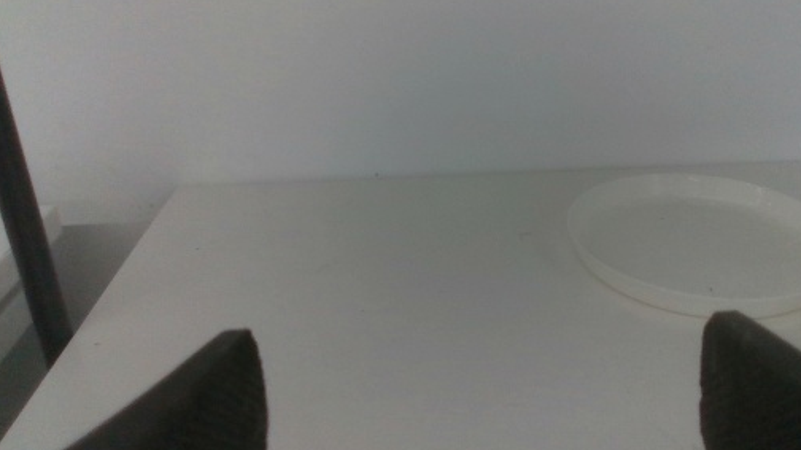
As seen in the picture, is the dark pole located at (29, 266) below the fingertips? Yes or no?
No
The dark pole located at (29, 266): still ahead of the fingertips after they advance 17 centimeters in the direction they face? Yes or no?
Yes
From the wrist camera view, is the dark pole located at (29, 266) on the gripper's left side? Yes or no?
Yes
